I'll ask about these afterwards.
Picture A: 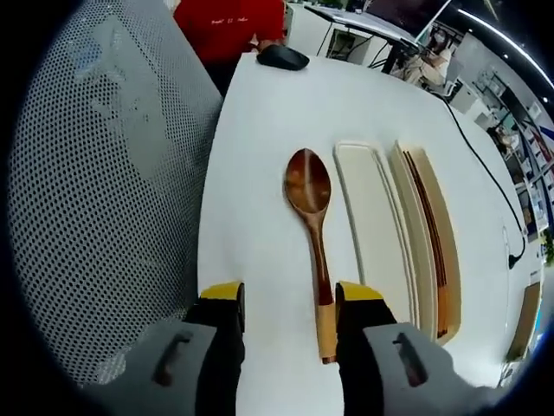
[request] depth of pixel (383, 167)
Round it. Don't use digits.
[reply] Nineteen centimetres
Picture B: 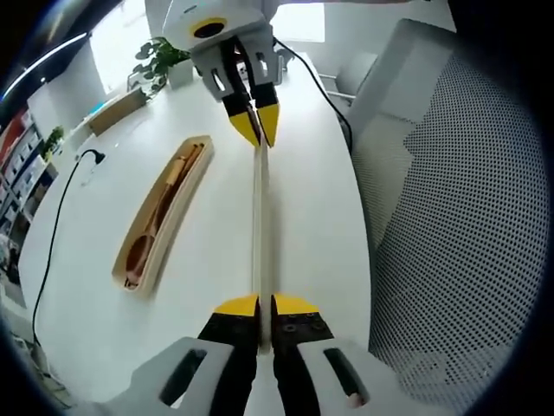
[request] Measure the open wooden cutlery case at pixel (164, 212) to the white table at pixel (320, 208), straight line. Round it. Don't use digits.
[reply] Eighteen centimetres
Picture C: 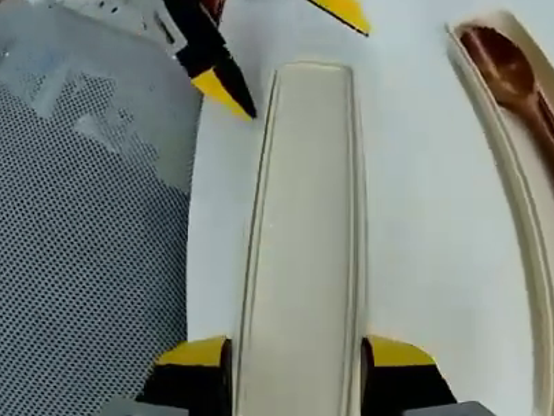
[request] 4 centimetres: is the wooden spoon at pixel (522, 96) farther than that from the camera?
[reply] Yep
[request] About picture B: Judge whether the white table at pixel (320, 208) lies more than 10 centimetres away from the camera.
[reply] Yep
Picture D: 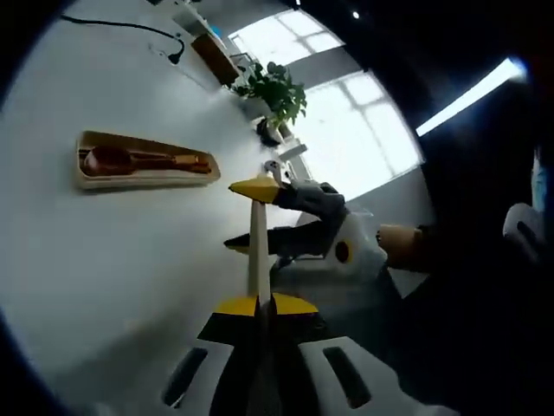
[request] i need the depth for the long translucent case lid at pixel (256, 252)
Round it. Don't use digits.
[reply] Fourteen centimetres
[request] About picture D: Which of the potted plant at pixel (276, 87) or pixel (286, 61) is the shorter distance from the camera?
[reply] The potted plant at pixel (276, 87)
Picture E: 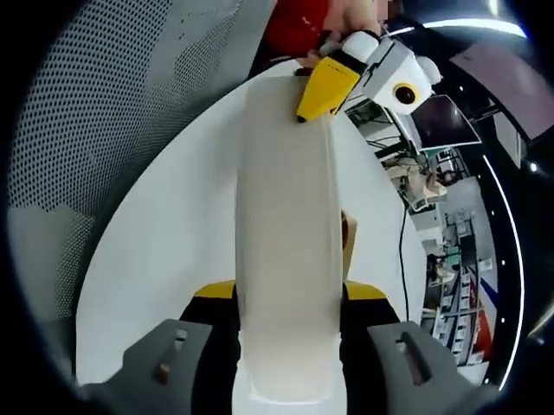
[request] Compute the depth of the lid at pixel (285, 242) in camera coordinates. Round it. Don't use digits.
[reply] Ten centimetres
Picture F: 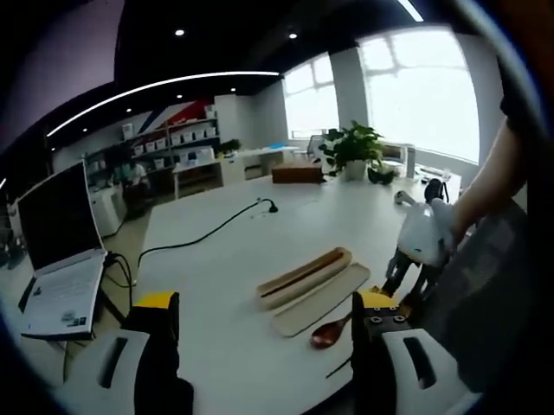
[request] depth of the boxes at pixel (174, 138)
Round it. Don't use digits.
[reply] Four hundred sixty-three centimetres
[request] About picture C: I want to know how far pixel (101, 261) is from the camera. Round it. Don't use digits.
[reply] Eighteen centimetres
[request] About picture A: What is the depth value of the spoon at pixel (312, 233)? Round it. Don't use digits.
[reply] Fourteen centimetres
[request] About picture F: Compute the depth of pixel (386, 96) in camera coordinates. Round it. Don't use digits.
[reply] Two hundred centimetres
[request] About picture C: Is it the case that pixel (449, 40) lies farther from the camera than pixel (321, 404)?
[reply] Yep
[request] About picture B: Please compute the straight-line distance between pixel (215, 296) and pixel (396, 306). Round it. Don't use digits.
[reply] Sixteen centimetres
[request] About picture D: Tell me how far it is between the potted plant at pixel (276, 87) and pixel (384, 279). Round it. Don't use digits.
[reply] Ninety-seven centimetres
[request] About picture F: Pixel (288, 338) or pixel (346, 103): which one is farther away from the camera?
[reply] Pixel (346, 103)
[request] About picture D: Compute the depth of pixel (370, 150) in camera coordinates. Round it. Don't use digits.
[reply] Two hundred twenty-six centimetres
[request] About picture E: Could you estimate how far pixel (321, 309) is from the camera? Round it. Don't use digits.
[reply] Nine centimetres
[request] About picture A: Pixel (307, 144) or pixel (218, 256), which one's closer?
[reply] Pixel (218, 256)
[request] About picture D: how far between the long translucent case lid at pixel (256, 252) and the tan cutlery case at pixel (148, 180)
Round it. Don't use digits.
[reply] Fourteen centimetres
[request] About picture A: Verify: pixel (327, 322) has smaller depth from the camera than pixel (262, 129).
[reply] Yep
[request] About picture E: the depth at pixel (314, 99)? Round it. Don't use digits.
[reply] Ten centimetres
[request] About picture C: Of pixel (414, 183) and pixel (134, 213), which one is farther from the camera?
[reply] Pixel (134, 213)
